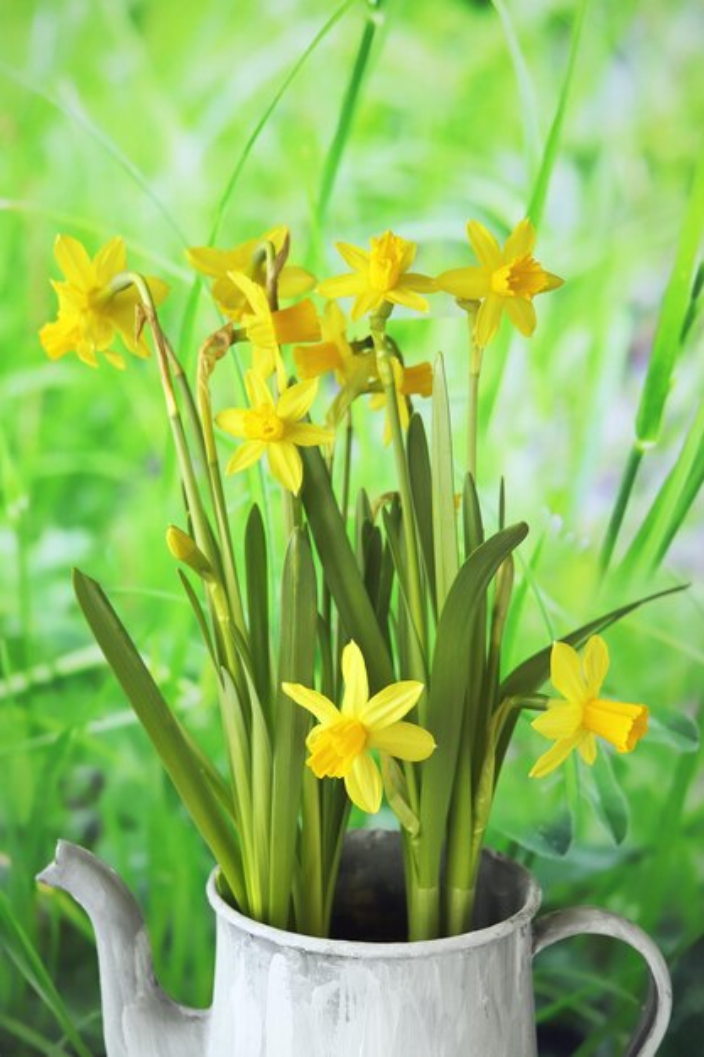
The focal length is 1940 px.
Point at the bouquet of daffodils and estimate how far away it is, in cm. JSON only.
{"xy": [340, 574], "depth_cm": 60.1}
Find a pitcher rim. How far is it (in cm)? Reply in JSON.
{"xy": [385, 946], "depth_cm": 57.4}
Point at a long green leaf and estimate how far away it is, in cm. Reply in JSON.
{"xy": [291, 718], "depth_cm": 59.4}
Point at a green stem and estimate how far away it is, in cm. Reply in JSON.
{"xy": [400, 471], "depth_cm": 59.5}
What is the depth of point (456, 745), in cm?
59.8
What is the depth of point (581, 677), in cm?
59.1
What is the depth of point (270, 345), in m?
0.588
